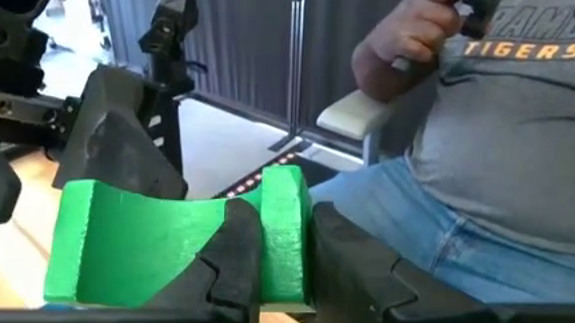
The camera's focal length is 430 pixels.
Tell me how far into the scene the seated person @ (504, 159) sits, measured from the camera. (Unit: m) Round it.

0.6 m

In this picture, how far from the camera is the green arch-shaped block @ (171, 238) (m)? Round it.

0.1 m

Tell me the distance from the camera to point (120, 19). (Unit: m) Round it.

2.8 m

At what distance from the camera does point (238, 86) appear (m)? Round it.

2.5 m

Give me the depth of point (203, 82). (Unit: m) Round it.

2.7 m

Now determine: point (319, 6) or point (240, 34), which is farther from the camera?

Point (240, 34)

What's the depth to point (408, 192) (m)? Round it.

0.8 m

